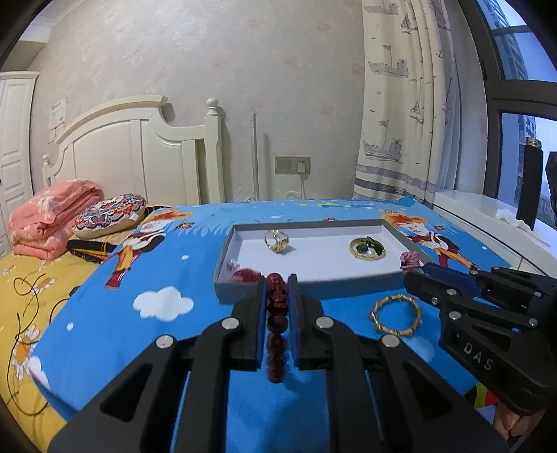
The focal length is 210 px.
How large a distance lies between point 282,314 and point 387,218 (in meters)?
0.472

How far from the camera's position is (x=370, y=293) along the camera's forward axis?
0.800ft

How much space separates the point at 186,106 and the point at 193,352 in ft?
3.800

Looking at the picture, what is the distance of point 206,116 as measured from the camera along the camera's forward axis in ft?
2.866

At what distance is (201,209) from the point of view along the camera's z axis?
533 millimetres

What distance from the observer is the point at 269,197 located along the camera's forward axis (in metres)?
1.103

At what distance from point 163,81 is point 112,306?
1.157 m

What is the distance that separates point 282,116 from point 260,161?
10.14 inches

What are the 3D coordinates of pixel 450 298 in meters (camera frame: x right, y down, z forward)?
(0.101, 0.040, 0.091)

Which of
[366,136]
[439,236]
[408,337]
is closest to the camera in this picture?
[408,337]

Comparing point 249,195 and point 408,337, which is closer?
point 408,337

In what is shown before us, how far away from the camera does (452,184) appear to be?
0.585m

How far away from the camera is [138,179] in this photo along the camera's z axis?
3.227 feet

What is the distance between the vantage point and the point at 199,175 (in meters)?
1.015

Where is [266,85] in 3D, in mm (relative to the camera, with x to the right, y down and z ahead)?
(-56, -706, 885)

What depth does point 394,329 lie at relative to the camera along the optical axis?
0.608 ft

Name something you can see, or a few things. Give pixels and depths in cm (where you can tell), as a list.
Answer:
- grey tray [313,283]: 22.8 cm
- dark red bead bracelet [276,327]
- window sill [487,222]
- gold bangle [397,313]

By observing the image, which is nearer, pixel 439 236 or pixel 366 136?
pixel 439 236
